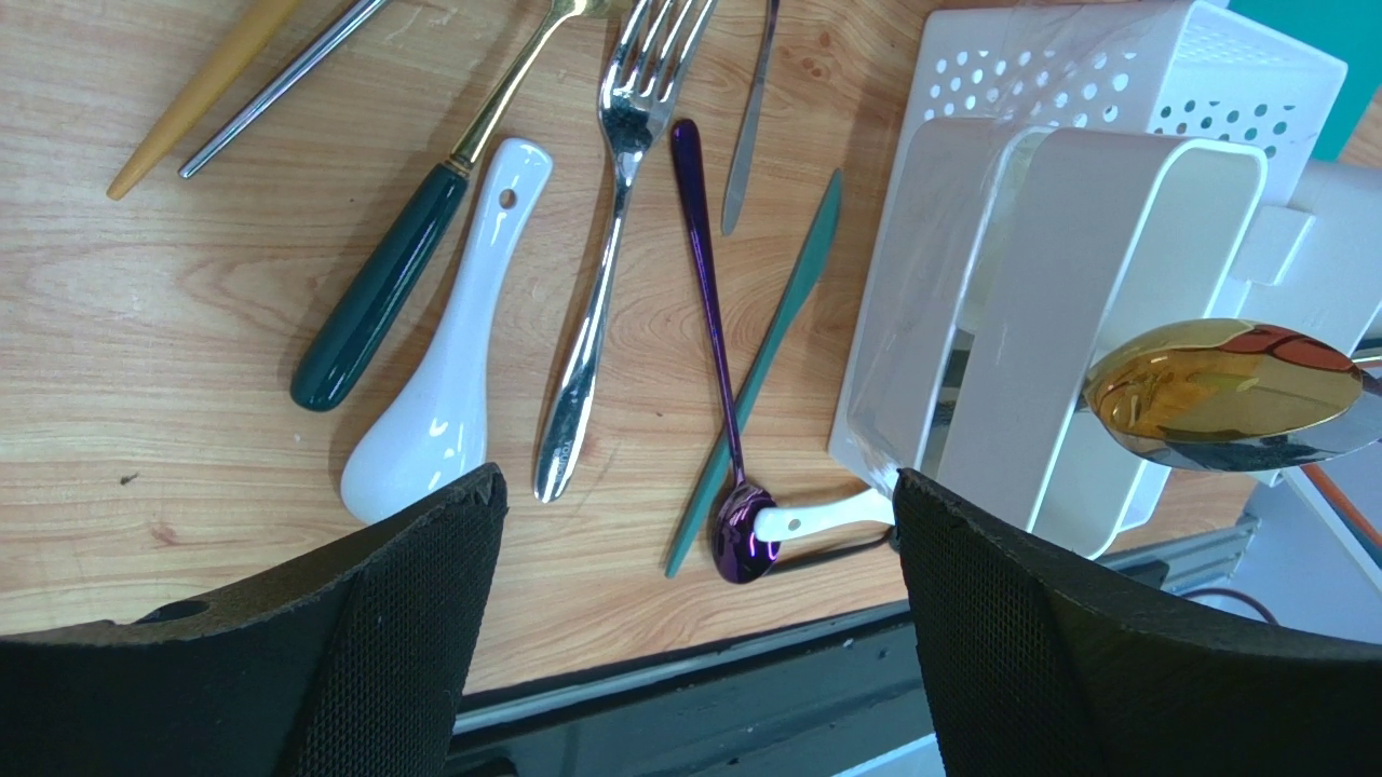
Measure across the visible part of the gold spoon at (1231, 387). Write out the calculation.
Actual size ≈ 3.6 cm
Edges: (1231, 319), (1231, 472)
Apparent size = 472 - 319 = 153 px
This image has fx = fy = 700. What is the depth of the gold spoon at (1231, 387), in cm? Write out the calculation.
Depth = focal length · actual size / apparent size = 700 · 3.6 / 153 = 16.5 cm
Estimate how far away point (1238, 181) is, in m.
0.18
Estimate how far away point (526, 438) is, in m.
0.26
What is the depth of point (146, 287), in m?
0.18
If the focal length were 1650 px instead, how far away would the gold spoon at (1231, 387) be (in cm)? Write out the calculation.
Depth = focal length · actual size / apparent size = 1650 · 3.6 / 153 = 38.8 cm
